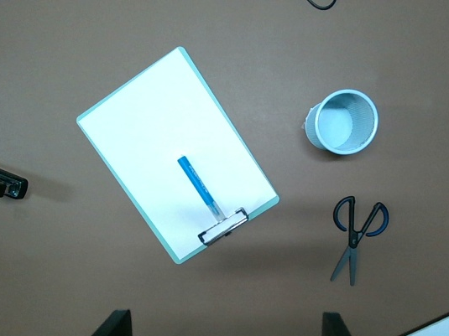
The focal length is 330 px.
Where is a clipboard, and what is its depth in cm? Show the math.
Position in the image: (164, 116)
Endpoints: (127, 194), (230, 122)
Apparent span = √((230 - 127)² + (194 - 122)²) = 126 px
True span ≈ 22.0 cm
Depth = focal length · true span / apparent span = 330 · 22.0 / 126 = 57.6 cm
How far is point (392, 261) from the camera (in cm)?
58.7
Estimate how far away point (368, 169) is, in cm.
56.3
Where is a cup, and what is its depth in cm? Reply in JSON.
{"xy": [341, 125], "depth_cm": 54.4}
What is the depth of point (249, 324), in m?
0.609
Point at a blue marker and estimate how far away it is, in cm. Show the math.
Position in the image: (185, 163)
Endpoints: (180, 157), (222, 220)
Apparent span = √((222 - 180)² + (220 - 157)²) = 76 px
True span ≈ 13.0 cm
Depth = focal length · true span / apparent span = 330 · 13.0 / 76 = 56.4 cm
